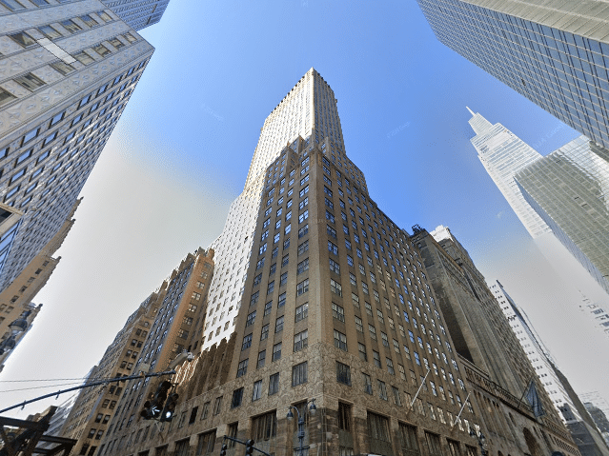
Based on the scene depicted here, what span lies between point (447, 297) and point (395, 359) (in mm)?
47872

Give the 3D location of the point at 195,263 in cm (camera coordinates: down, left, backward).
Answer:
(857, 2629, -7613)

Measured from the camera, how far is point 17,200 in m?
37.4

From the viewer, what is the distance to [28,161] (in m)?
33.8

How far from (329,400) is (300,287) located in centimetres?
1278

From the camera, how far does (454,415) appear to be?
1497 inches

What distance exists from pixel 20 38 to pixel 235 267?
43.0m

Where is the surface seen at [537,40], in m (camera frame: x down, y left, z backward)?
(-27.68, -34.44, -46.97)

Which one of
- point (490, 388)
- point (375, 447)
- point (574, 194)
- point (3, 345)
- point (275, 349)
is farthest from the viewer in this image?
point (574, 194)

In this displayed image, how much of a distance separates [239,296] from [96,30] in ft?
136

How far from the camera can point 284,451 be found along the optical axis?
24321 mm

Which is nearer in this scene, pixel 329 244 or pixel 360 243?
pixel 329 244

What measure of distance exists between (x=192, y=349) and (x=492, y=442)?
4735 cm

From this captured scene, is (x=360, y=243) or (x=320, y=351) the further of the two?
(x=360, y=243)

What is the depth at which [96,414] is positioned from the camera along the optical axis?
67496mm

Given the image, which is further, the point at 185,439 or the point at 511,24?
the point at 511,24

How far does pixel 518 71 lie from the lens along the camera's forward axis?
61536 mm

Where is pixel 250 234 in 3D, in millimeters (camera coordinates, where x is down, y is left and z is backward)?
(1360, 10813, -62650)

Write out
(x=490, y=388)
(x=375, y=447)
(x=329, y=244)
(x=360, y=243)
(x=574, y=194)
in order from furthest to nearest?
1. (x=574, y=194)
2. (x=490, y=388)
3. (x=360, y=243)
4. (x=329, y=244)
5. (x=375, y=447)

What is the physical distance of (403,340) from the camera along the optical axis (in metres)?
40.1

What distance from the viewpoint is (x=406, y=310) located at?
153 ft

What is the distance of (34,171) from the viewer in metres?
37.7

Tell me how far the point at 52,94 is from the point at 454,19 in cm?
8679
